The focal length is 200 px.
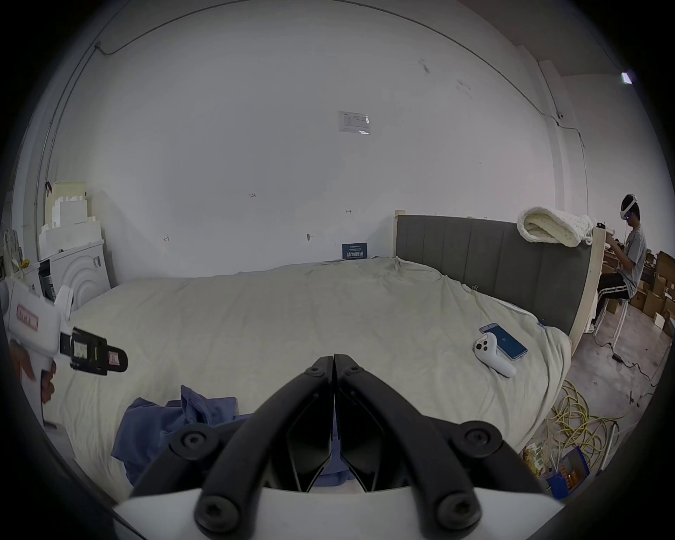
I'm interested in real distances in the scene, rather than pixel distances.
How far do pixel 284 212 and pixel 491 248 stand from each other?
109.4 cm

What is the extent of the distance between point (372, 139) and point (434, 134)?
0.598m

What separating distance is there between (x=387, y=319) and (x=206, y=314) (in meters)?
0.606

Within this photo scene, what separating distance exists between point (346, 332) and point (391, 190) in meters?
1.129

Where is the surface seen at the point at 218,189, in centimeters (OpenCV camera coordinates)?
(-73.5, -50.0, 102.7)

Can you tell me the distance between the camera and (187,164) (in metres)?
0.921

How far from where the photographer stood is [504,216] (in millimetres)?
1689

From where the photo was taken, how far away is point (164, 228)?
3.198ft

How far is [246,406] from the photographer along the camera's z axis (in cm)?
28.4

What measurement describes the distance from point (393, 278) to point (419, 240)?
312 mm

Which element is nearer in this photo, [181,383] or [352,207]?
[181,383]

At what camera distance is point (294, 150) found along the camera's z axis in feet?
3.562

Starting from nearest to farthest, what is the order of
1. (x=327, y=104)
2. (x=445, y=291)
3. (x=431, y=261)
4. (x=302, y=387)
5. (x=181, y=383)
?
(x=302, y=387) → (x=181, y=383) → (x=445, y=291) → (x=431, y=261) → (x=327, y=104)

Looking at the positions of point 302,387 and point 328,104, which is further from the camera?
point 328,104

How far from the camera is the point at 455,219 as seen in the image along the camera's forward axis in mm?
758

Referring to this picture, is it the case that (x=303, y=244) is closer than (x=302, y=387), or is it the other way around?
(x=302, y=387)

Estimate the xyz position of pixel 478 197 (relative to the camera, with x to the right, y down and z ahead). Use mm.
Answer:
(1348, -703, 1525)

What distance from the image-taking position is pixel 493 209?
1619 mm

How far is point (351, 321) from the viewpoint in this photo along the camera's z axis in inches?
22.45

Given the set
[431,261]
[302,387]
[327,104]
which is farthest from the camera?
[327,104]

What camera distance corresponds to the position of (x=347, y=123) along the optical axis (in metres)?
1.110

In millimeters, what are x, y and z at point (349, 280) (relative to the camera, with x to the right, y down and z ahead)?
(54, 46, 892)

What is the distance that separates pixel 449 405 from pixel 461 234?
2.216 feet
